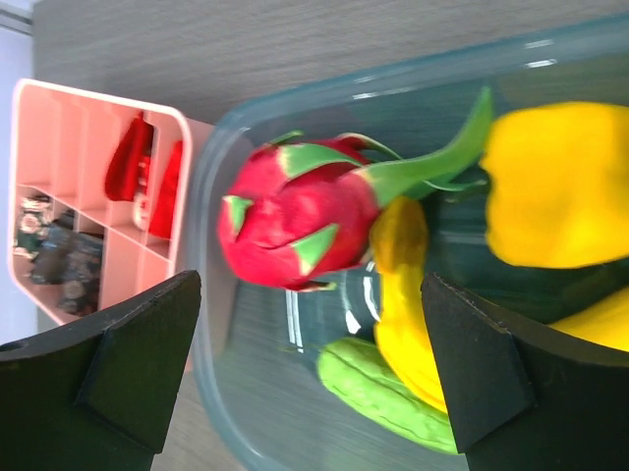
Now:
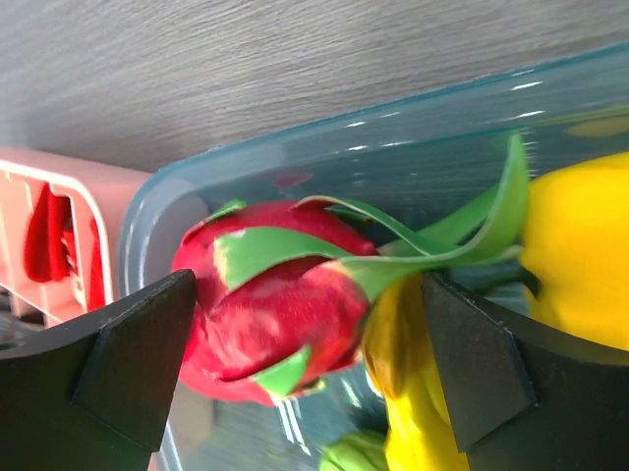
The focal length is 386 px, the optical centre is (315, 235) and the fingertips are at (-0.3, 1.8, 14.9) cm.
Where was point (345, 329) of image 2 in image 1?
[360, 226]
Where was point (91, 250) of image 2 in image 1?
[165, 172]
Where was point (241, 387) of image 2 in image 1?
[281, 253]
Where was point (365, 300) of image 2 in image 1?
[377, 205]
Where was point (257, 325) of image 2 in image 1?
[302, 207]
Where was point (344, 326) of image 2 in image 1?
[360, 222]
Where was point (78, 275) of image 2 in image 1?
[146, 195]
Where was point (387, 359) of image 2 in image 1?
[388, 241]
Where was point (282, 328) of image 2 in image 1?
[318, 211]
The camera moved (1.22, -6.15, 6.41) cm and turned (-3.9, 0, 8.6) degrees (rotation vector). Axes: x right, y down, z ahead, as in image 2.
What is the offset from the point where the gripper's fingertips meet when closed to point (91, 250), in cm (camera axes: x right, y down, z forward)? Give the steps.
Same point in image 1: (165, 172)
Lens distortion: small
Without the rotation = (165, 172) rotated by (3.9, 0, -8.6) degrees = (153, 168)
Disparity in y = 168 - 250 = -82 px
Pixels from centre = 168 - 235 = -67 px
Depth = (focal length * move down - pixels from centre * move ahead) / disparity = (386 * (-6.15) - (-67) * 6.41) / (-82) = (-2373.9 - (-429.47)) / (-82) = -1944.43 / (-82) = 23.7 cm
Right of the camera ≈ -13.9 cm
Down from the camera ≈ 1.0 cm
From the fingertips = (right, down, depth) - fingertips = (-13.9, 1.0, 23.7) - (-0.3, 1.8, 14.9) = (-13.6, -0.8, 8.8) cm
Would the fingertips close on that exact spot? no
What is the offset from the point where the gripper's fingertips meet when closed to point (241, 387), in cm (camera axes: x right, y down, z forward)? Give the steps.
Same point in image 1: (281, 253)
Lens distortion: small
Without the rotation = (281, 253) rotated by (3.9, 0, -8.6) degrees = (282, 232)
Disparity in y = 232 - 387 = -155 px
Pixels from centre = 232 - 235 = -3 px
Depth = (focal length * move down - pixels from centre * move ahead) / disparity = (386 * (-6.15) - (-3) * 6.41) / (-155) = (-2373.9 - (-19.23)) / (-155) = -2354.67 / (-155) = 15.2 cm
Right of the camera = (x - centre x) * depth / focal length = (241 - 315) * 15.2 / 386 = -2.9 cm
Down from the camera = (y - centre y) * depth / focal length = (387 - 235) * 15.2 / 386 = 6.0 cm
From the fingertips = (right, down, depth) - fingertips = (-2.9, 6.0, 15.2) - (-0.3, 1.8, 14.9) = (-2.6, 4.2, 0.3) cm
Would the fingertips close on that exact spot? no
